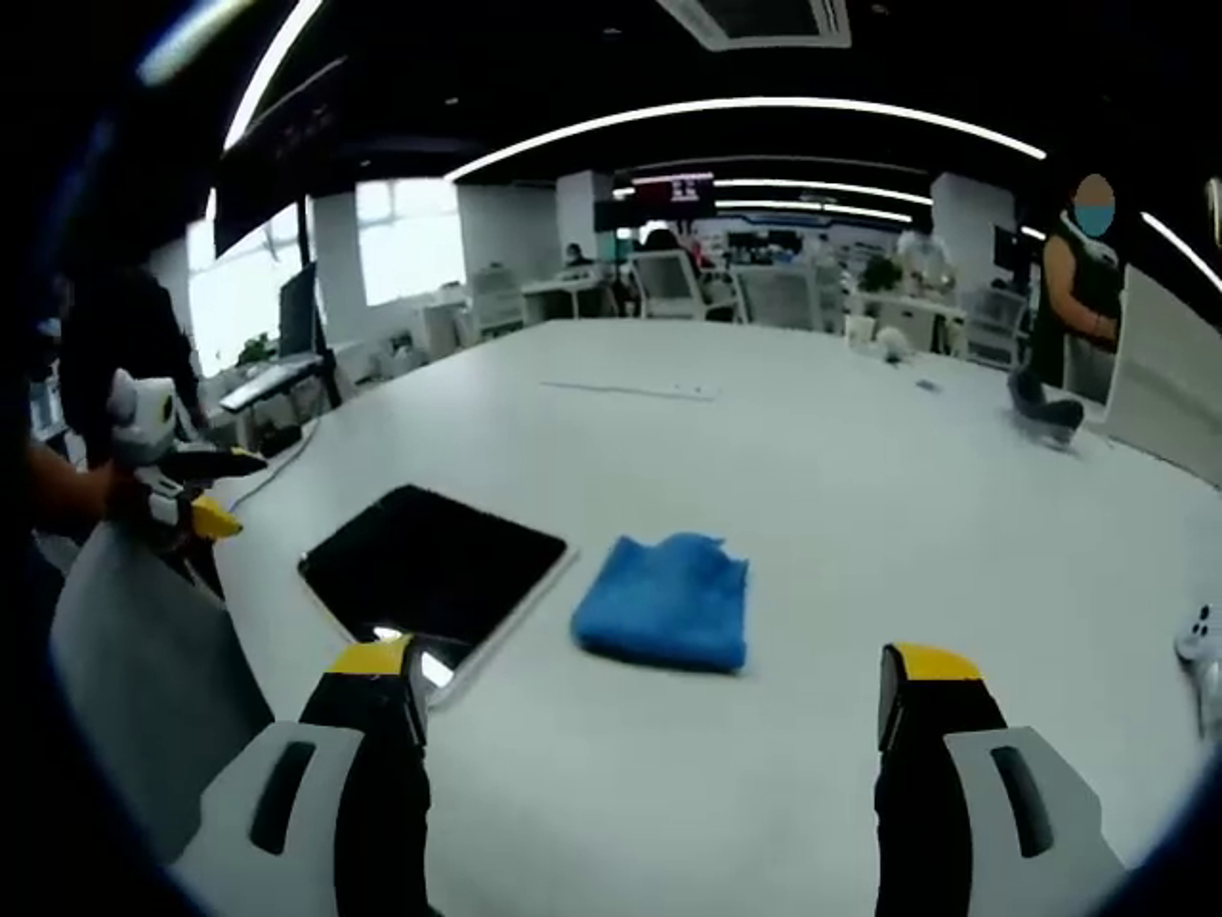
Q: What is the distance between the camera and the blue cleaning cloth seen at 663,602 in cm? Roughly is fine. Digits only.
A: 22
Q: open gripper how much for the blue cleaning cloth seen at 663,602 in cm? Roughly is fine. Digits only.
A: 9
